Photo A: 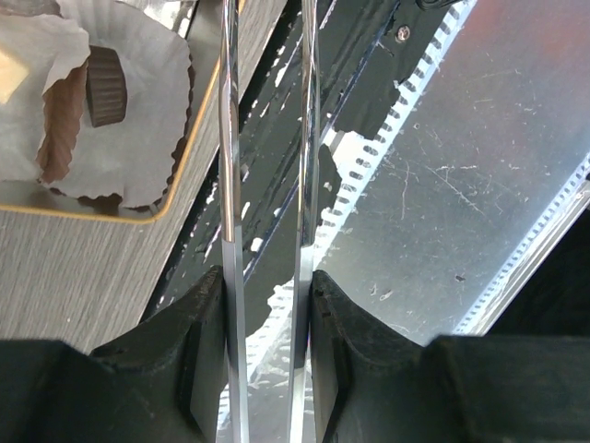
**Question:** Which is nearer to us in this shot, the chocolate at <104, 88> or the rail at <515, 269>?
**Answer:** The chocolate

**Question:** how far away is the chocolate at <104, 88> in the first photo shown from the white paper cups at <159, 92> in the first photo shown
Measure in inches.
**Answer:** 1.1 inches

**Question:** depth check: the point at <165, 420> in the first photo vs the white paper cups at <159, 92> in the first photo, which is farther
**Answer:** The white paper cups at <159, 92> in the first photo

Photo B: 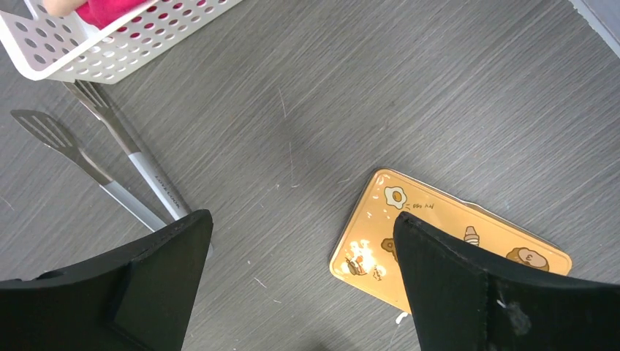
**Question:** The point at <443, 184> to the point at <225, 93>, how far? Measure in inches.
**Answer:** 8.9 inches

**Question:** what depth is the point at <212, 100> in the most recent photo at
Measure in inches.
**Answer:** 12.4 inches

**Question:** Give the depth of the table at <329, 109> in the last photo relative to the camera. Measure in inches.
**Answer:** 11.8 inches

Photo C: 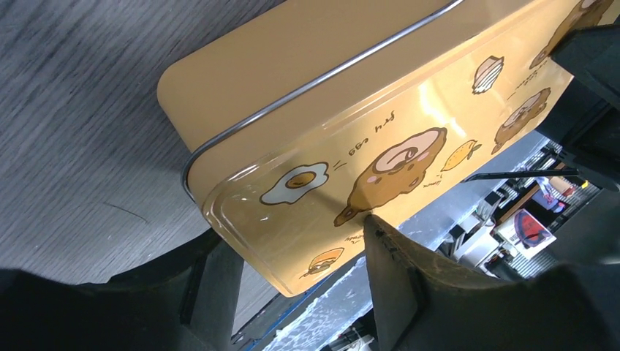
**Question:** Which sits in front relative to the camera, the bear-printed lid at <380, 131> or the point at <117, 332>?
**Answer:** The point at <117, 332>

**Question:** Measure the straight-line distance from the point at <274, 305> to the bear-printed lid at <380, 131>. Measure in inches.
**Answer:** 11.2 inches

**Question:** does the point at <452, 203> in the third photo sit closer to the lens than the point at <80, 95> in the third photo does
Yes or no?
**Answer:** No

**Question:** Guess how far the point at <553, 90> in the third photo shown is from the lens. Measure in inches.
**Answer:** 6.4 inches

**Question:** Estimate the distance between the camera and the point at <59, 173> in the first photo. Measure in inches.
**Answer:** 6.9 inches

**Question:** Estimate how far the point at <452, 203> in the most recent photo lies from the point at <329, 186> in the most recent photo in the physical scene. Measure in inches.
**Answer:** 19.5 inches

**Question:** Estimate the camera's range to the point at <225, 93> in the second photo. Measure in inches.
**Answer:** 12.3 inches

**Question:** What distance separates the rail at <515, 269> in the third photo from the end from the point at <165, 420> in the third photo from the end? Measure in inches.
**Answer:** 24.8 inches

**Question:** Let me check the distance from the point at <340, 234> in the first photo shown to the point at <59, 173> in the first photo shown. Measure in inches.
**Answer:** 8.8 inches

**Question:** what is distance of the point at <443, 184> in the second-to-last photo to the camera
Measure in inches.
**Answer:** 11.5 inches

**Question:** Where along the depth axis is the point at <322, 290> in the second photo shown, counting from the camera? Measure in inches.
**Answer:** 12.7 inches

